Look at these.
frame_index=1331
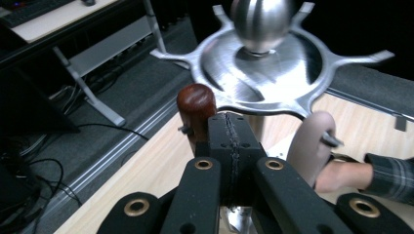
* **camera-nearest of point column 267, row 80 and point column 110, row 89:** point column 267, row 80
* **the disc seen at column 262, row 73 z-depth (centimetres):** 12.9
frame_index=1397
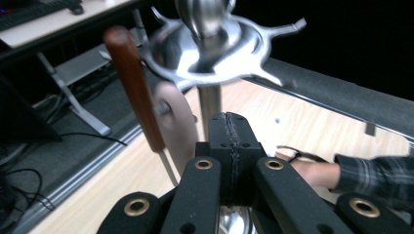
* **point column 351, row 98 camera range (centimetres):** 145.3
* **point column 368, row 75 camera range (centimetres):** 128.4
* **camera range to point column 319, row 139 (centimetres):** 54.9
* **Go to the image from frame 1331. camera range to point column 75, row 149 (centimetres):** 147.2
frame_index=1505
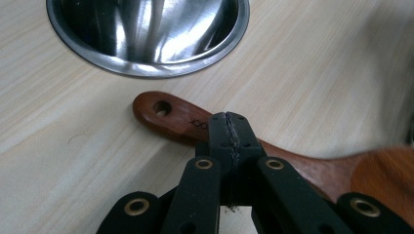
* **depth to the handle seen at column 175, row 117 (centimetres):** 11.6
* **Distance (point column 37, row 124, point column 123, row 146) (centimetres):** 4.9
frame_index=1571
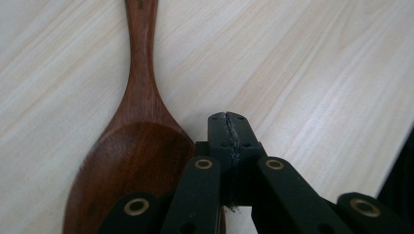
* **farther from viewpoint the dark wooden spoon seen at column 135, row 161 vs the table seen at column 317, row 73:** table
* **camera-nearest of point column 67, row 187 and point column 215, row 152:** point column 215, row 152
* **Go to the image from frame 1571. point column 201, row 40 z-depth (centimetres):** 13.9
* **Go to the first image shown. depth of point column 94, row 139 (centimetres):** 150.5
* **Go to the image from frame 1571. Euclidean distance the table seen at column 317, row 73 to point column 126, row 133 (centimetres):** 12.7
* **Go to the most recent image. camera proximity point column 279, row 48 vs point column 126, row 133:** point column 126, row 133
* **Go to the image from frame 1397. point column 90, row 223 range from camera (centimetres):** 44.9
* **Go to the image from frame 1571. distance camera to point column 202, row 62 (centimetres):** 13.5
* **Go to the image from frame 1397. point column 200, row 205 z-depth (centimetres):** 5.4
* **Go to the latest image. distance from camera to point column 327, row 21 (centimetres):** 15.4
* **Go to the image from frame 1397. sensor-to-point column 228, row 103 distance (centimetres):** 66.4
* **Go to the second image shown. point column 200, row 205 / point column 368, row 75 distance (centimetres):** 160.2
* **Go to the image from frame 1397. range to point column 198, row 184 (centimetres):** 6.1
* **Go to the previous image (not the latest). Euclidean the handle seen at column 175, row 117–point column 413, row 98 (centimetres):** 18.1
